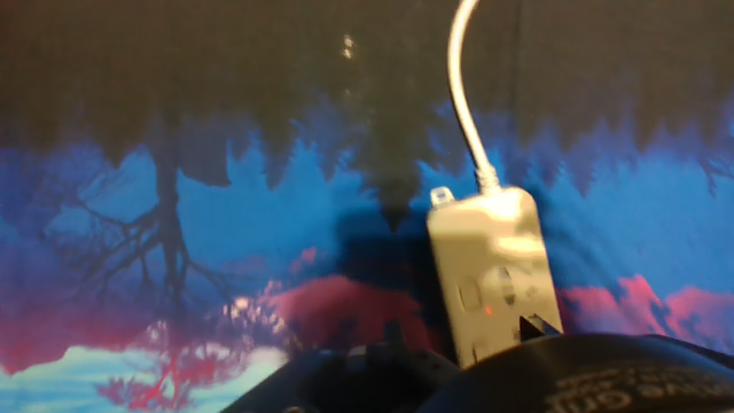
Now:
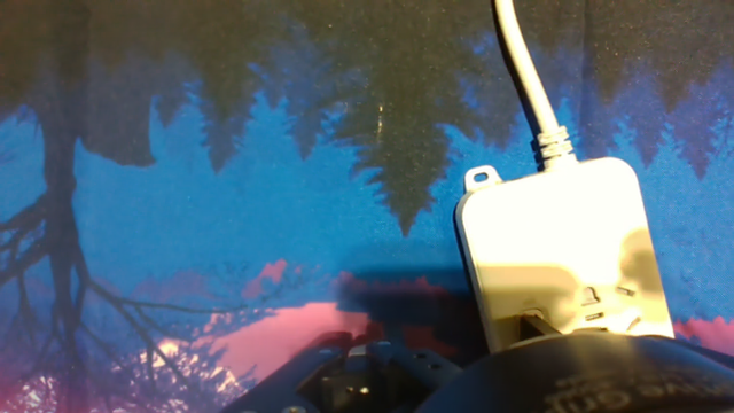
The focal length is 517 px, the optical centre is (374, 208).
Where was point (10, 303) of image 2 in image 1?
[136, 274]
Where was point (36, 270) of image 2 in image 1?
[153, 253]
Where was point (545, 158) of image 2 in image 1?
[481, 186]
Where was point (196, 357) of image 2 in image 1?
[259, 308]
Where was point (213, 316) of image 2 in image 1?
[270, 282]
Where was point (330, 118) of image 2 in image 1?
[344, 156]
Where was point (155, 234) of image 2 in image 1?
[231, 230]
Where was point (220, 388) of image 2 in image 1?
[275, 328]
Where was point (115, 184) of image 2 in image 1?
[204, 198]
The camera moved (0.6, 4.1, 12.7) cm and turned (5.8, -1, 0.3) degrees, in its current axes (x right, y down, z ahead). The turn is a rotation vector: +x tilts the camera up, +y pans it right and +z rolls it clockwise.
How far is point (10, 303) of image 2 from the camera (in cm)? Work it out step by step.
Same point in image 1: (136, 274)
Lens distortion: small
Without the rotation = (136, 274) rotated by (-5.8, 1, -0.3) degrees = (143, 329)
Disparity in x = 143 - 10 = 133 px
Pixels from centre = 143 - 374 = -231 px
Depth = (focal length · move right - pixels from centre · move ahead) / disparity = (517 · 0.6 - (-231) · 12.7) / 133 = (310.2 - (-2933.7)) / 133 = 3243.9 / 133 = 24.4 cm
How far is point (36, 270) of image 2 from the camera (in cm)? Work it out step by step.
Same point in image 1: (153, 253)
Lens distortion: small
Without the rotation = (153, 253) rotated by (-5.8, 1, -0.3) degrees = (161, 307)
Disparity in x = 161 - 36 = 125 px
Pixels from centre = 161 - 374 = -213 px
Depth = (focal length · move right - pixels from centre · move ahead) / disparity = (517 · 0.6 - (-213) · 12.7) / 125 = (310.2 - (-2705.1)) / 125 = 3015.3 / 125 = 24.1 cm
